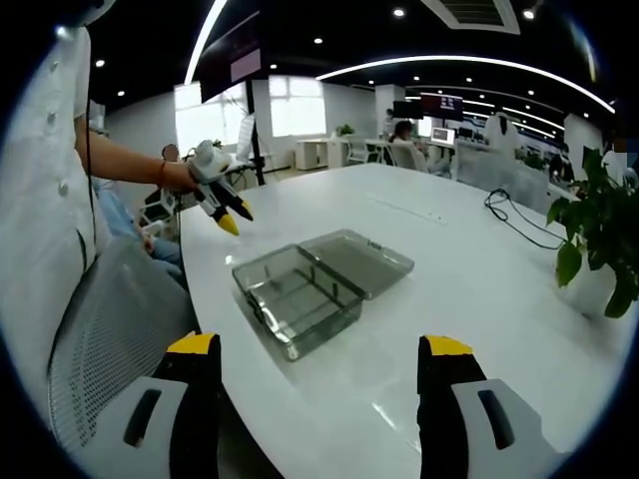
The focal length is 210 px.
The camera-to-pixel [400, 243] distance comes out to forty-one centimetres.
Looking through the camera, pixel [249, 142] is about eighty-seven centimetres away.
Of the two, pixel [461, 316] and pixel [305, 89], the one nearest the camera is pixel [461, 316].
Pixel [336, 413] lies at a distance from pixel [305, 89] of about six hundred twenty-five centimetres.
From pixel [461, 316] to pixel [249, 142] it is one hundred one centimetres.
